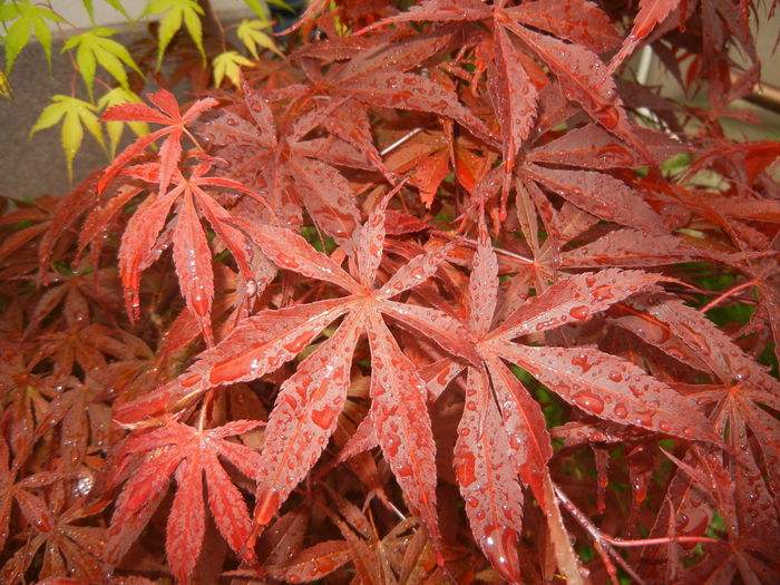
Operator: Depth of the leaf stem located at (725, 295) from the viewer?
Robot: 15.8 cm
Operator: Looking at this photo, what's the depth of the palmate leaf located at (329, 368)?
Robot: 13.4 cm
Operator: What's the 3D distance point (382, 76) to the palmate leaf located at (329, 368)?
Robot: 8.6 cm
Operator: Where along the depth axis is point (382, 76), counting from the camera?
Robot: 16.9 cm
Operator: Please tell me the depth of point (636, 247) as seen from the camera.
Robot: 15.5 cm
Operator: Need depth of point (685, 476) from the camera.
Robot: 15.3 cm
